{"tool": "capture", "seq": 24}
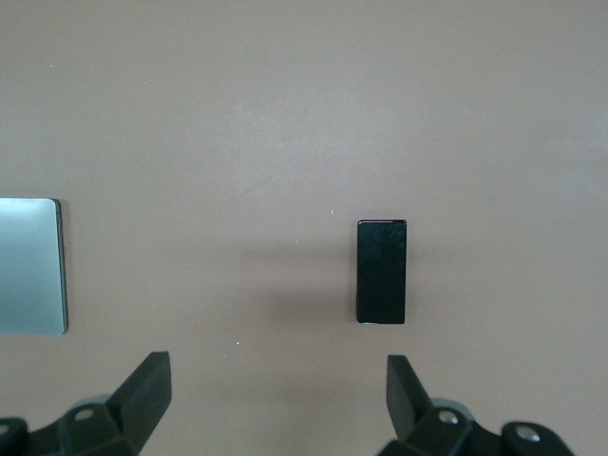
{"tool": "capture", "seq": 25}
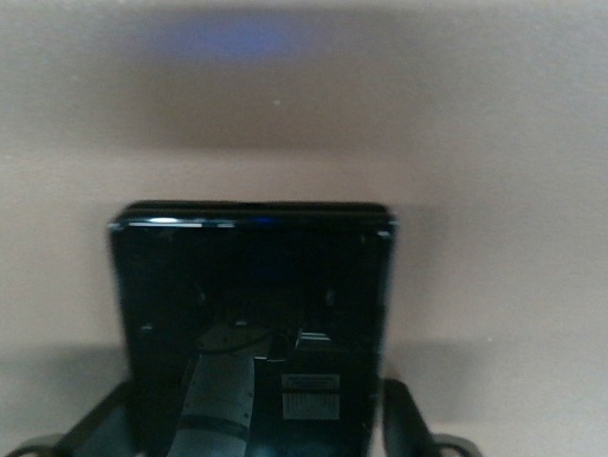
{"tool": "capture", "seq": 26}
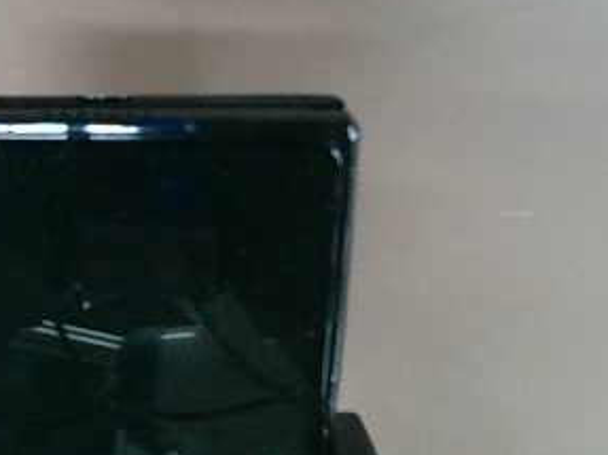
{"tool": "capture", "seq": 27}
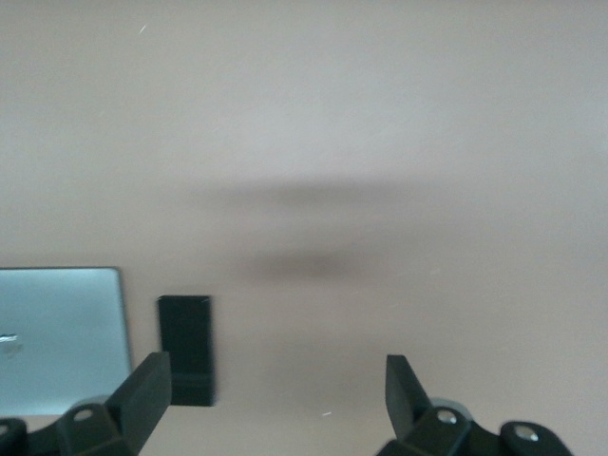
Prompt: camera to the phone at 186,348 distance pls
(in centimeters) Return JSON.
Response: {"answer_cm": 50.0}

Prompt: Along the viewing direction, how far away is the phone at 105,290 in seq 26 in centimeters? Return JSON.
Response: {"answer_cm": 12.4}

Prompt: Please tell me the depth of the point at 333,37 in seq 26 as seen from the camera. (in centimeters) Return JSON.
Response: {"answer_cm": 21.2}

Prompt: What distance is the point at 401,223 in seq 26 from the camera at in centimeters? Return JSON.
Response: {"answer_cm": 24.0}

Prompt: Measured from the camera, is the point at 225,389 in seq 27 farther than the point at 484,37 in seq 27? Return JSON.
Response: {"answer": true}

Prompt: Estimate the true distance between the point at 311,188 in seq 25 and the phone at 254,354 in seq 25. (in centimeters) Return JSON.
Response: {"answer_cm": 4.8}

